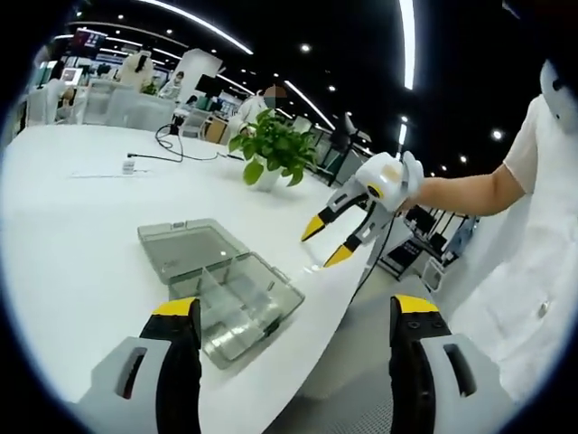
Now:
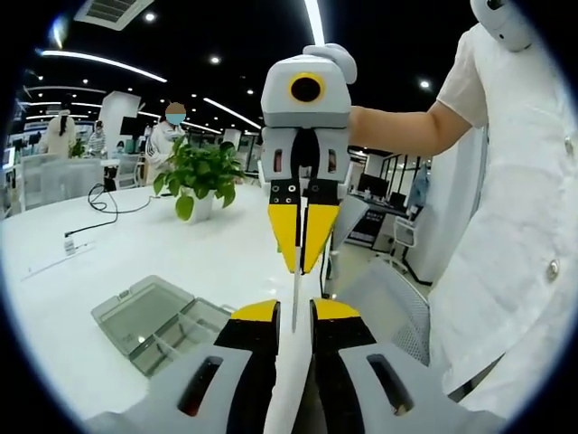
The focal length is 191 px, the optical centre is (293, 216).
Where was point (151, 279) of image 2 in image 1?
[208, 222]
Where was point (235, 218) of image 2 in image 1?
[292, 199]
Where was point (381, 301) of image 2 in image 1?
hidden
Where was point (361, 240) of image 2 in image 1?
[391, 266]
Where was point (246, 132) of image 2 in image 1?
[316, 125]
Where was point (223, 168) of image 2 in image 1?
[299, 151]
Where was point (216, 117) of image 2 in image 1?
[291, 102]
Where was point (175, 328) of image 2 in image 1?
[222, 271]
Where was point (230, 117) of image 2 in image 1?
[306, 107]
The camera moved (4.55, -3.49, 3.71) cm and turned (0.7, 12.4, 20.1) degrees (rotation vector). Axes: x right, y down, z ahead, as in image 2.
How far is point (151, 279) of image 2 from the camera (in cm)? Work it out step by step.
Same point in image 1: (208, 222)
Lens distortion: too large to triangulate
Depth ≈ 26.7 cm
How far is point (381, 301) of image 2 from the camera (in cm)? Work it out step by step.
Same point in image 1: hidden, so can't triangulate
Depth ≈ 23.8 cm
